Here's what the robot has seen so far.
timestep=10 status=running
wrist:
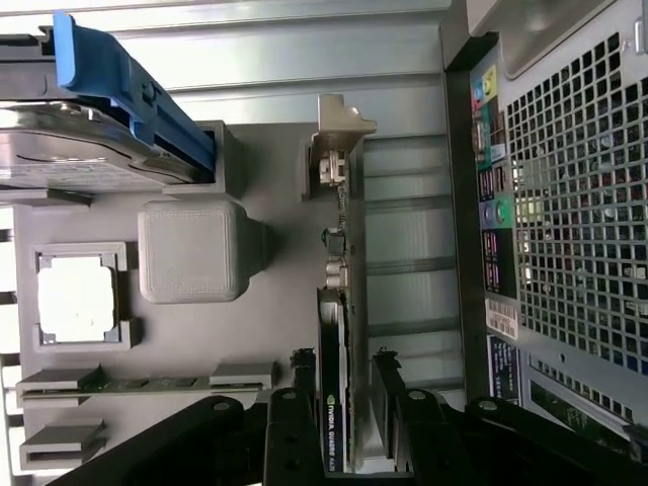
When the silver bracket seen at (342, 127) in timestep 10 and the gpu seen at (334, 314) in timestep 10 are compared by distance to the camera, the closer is the silver bracket.
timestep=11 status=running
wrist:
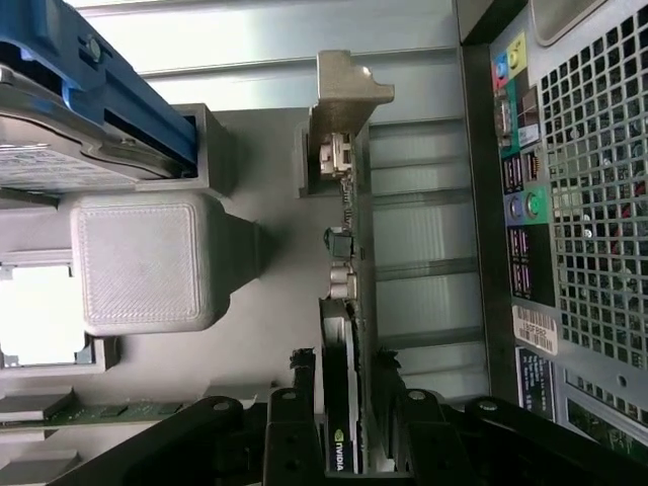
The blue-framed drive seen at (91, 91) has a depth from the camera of 0.09 metres.
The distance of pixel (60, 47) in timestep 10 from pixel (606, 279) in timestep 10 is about 0.18 metres.
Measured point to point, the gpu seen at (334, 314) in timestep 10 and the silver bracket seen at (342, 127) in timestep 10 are 0.08 metres apart.
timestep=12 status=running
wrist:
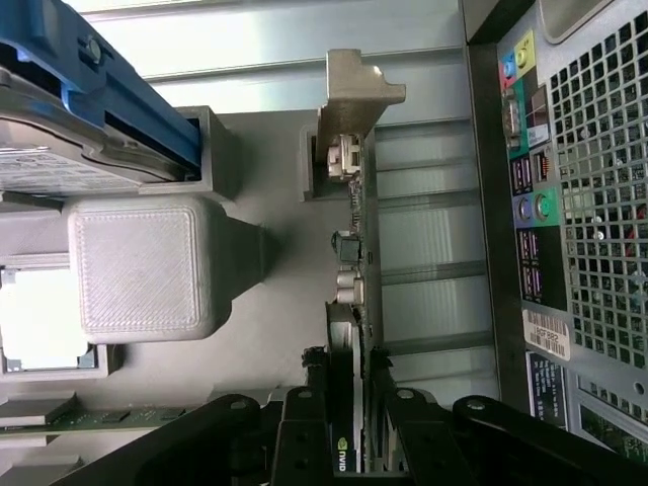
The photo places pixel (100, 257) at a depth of 0.08 metres.
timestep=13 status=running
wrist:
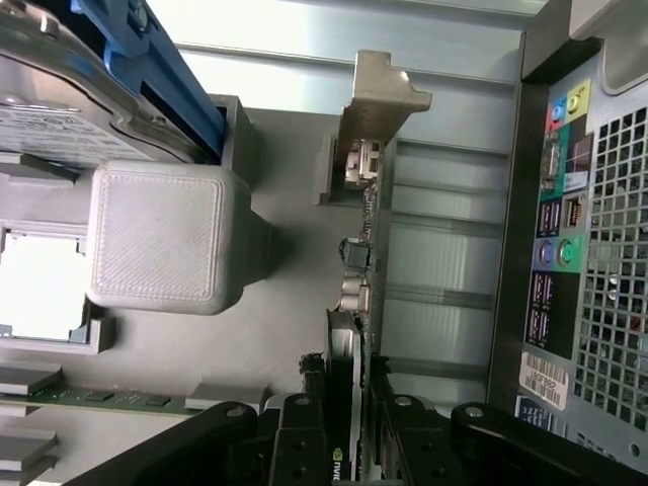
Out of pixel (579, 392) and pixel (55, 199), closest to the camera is pixel (579, 392).
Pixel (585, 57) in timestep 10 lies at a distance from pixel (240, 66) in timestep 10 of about 0.19 metres.
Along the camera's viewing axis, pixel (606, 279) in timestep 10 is 0.14 metres out.
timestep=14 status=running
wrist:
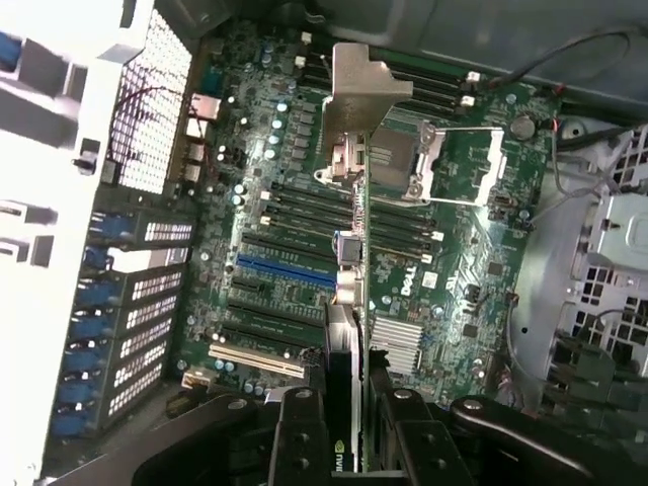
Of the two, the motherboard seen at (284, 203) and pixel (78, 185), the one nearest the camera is pixel (78, 185).
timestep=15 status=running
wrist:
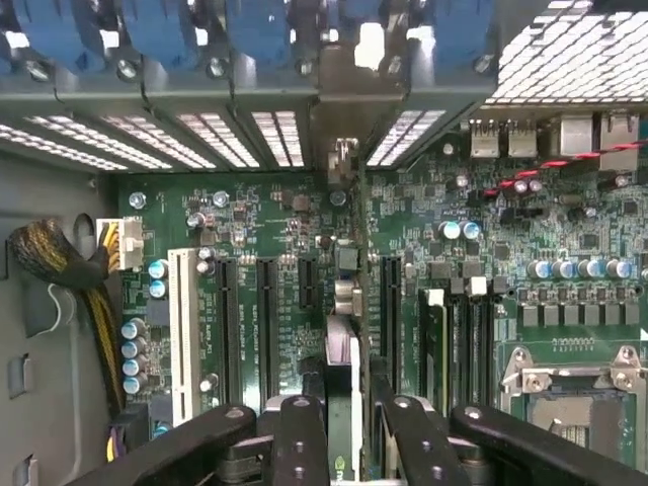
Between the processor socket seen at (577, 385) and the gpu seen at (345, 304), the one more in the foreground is the gpu.
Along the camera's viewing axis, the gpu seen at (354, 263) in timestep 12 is 0.15 metres out.
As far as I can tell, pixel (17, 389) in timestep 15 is 0.14 metres from the camera.
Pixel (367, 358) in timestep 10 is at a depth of 0.25 metres.
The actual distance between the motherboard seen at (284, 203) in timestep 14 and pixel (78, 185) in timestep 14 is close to 0.17 metres.
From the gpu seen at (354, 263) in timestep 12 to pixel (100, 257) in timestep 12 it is 0.09 metres.
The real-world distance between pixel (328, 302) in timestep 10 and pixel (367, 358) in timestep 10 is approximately 0.09 metres.
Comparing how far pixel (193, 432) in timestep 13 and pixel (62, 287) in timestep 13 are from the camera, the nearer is pixel (193, 432) in timestep 13.
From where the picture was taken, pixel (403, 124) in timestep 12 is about 0.22 metres away.
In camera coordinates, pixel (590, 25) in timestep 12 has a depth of 0.14 metres.
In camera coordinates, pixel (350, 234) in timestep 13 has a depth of 0.21 metres.
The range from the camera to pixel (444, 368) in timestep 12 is 0.22 metres.
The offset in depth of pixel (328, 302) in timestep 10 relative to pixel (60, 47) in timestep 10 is 0.09 metres.
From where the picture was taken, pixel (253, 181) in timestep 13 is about 0.21 metres away.
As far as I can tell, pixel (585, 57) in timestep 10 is 0.14 metres from the camera.
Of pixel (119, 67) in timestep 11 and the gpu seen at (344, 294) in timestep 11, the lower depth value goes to pixel (119, 67) in timestep 11.
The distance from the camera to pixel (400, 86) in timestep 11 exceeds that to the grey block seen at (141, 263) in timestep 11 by 0.14 metres.
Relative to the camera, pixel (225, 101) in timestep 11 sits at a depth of 0.22 metres.
